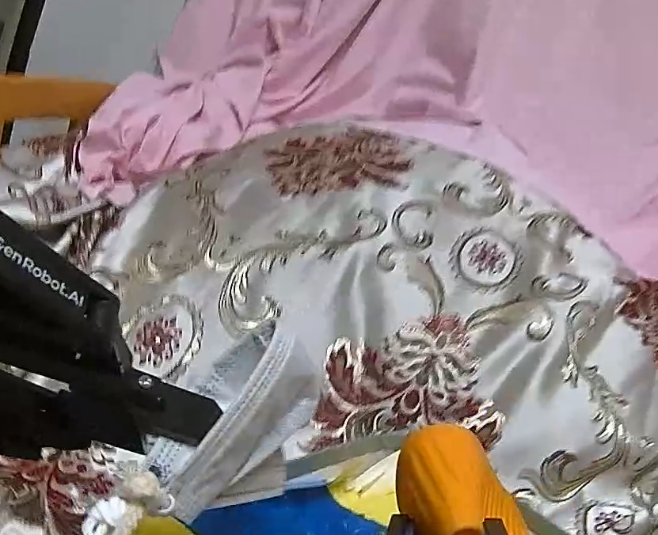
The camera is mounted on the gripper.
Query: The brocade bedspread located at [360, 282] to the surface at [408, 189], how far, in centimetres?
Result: approximately 13.5 cm
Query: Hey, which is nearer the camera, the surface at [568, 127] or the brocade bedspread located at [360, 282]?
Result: the brocade bedspread located at [360, 282]
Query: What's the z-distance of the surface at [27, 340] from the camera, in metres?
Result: approximately 0.169 m
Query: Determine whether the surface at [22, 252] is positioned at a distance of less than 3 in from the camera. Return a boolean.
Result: false
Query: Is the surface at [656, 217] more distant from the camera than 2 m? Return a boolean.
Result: false
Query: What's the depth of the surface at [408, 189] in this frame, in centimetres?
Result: approximately 57.3 cm
